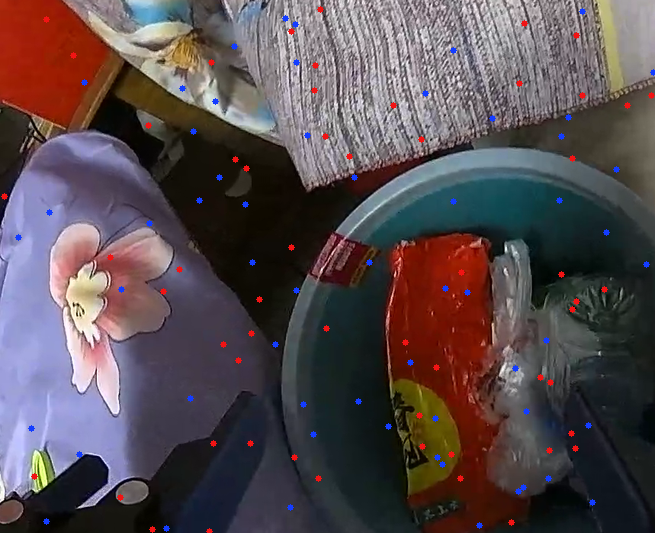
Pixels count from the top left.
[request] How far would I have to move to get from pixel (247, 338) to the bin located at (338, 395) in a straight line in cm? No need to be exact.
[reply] 7
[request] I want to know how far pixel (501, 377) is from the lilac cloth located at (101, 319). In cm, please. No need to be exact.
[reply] 27
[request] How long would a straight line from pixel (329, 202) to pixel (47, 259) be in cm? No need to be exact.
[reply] 48
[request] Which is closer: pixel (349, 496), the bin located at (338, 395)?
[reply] pixel (349, 496)
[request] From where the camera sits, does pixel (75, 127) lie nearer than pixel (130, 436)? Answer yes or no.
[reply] no
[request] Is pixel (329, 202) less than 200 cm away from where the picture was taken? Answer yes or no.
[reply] yes
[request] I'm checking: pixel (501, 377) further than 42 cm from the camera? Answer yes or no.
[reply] no
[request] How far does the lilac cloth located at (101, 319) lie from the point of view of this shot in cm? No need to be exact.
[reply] 30
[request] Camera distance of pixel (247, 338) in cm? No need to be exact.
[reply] 31
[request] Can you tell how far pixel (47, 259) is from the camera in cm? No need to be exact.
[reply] 41
